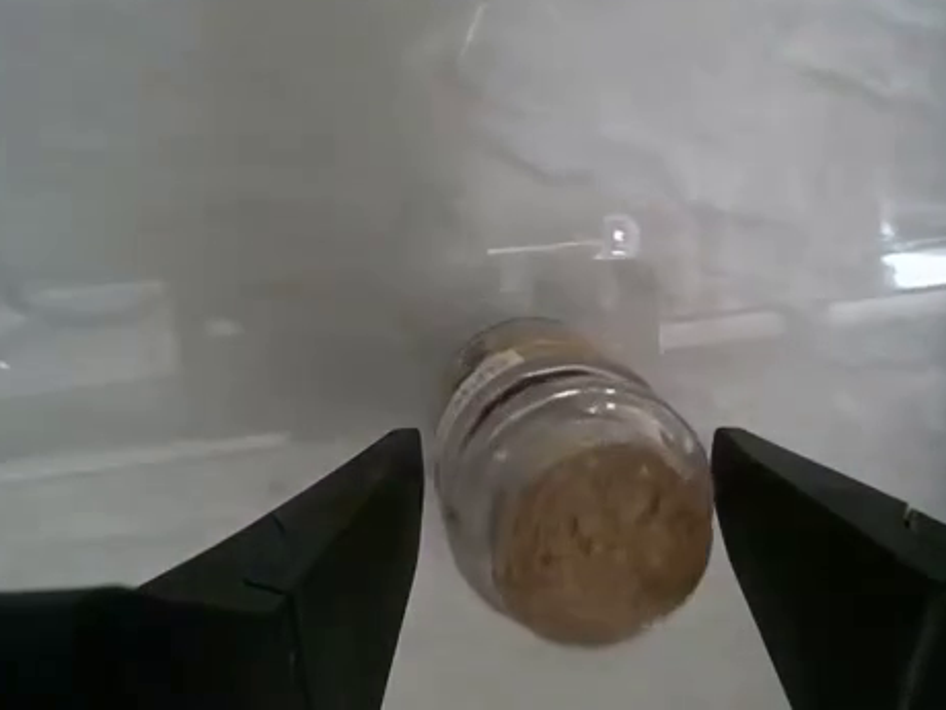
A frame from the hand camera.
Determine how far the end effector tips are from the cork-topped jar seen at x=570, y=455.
About 20 millimeters.
